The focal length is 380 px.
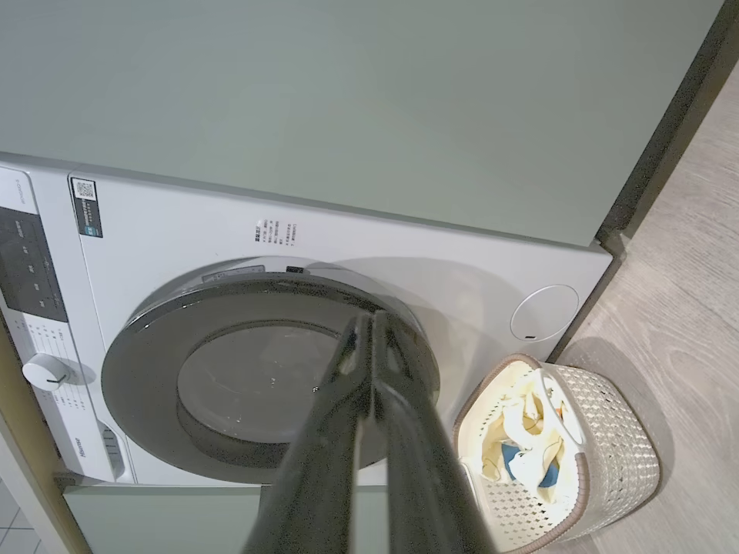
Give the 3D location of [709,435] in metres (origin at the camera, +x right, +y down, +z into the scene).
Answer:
(0.370, 0.174, 0.392)

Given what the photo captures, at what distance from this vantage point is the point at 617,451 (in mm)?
424

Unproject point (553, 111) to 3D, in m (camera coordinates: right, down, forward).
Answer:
(0.194, -0.176, 0.392)

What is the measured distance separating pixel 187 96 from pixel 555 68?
35.6 cm

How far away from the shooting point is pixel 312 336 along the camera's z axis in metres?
0.53

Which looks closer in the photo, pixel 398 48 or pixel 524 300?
pixel 398 48

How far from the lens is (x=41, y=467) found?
0.62 metres

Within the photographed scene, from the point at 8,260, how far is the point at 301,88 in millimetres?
398

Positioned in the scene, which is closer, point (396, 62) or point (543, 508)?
point (396, 62)

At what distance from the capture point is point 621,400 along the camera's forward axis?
49.1 centimetres

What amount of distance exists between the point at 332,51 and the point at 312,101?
1.82 inches

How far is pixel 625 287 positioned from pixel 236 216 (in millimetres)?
528

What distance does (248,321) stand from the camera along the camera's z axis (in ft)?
1.50

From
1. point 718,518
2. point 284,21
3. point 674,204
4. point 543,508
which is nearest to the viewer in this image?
point 284,21

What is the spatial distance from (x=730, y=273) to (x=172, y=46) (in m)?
0.60

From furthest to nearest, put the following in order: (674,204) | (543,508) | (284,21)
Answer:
(543,508)
(674,204)
(284,21)

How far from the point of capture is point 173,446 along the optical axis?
590 millimetres

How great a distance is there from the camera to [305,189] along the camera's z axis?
0.40m

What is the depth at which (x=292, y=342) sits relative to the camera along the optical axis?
1.742 feet

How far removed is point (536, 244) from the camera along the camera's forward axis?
1.596 ft

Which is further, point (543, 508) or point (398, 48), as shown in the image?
point (543, 508)

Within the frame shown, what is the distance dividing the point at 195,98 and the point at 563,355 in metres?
0.63

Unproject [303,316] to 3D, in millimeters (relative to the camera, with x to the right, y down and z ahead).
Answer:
(-80, 48, 459)
